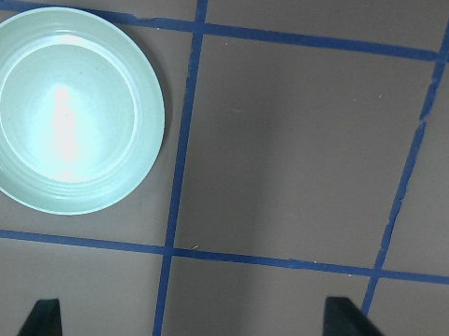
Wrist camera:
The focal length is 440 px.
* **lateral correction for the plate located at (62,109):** 11.5 cm left
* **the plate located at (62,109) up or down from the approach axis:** up
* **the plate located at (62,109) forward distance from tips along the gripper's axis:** 29.3 cm
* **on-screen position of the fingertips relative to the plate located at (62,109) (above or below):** below
